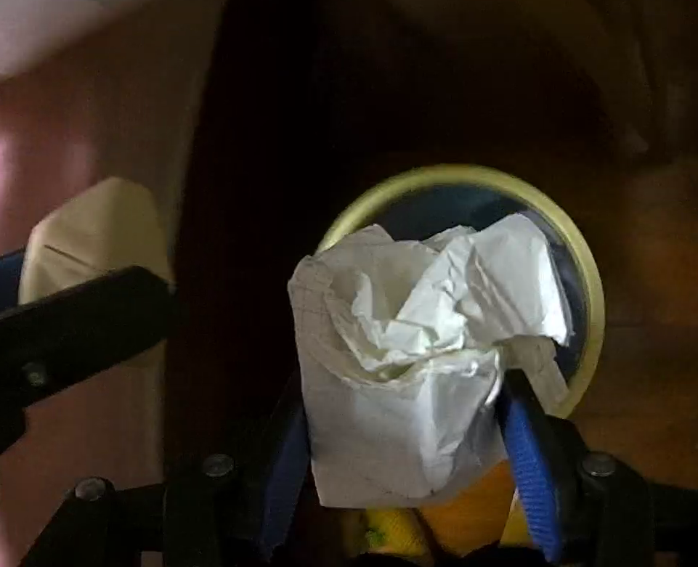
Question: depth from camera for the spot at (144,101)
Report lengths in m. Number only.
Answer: 0.327

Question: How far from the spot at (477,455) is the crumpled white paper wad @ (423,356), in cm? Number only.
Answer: 3.4

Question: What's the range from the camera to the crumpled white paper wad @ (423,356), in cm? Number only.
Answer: 9.5

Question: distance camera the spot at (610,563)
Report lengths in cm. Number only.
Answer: 4.7

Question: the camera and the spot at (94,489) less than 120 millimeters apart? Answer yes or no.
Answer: Yes

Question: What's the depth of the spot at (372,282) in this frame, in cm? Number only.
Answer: 10.5

